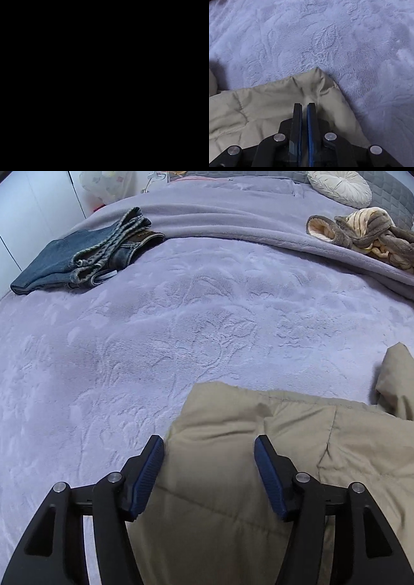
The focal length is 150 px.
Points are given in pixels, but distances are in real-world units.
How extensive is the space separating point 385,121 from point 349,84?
54mm

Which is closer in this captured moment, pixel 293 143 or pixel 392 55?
pixel 293 143

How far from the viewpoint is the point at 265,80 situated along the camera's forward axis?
0.172 m

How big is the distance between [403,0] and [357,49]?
0.098 metres

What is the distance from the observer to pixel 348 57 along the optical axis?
0.500 ft

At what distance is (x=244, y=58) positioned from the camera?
0.190 metres

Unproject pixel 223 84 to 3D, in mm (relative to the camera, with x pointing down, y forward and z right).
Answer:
(4, 193, -131)

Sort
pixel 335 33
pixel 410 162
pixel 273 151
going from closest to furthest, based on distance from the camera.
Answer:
1. pixel 273 151
2. pixel 410 162
3. pixel 335 33

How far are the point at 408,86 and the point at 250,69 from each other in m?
0.189

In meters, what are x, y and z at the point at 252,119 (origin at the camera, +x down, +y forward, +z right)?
(0.035, 0.130, -0.055)

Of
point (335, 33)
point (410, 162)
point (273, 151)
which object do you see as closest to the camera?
point (273, 151)

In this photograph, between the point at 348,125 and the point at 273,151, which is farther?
the point at 348,125

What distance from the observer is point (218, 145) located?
11.8cm

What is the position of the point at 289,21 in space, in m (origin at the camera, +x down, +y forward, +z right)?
(-0.080, 0.181, -0.028)

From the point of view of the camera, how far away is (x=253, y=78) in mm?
179

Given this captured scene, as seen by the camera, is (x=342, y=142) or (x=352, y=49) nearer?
(x=342, y=142)

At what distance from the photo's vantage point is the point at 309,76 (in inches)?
5.27

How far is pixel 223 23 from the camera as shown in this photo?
239 mm

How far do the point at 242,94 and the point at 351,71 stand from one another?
11.3 centimetres

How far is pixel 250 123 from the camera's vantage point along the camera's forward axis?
0.127m

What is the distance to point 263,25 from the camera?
7.67 inches

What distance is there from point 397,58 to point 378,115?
0.063m

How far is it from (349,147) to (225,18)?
0.990 ft
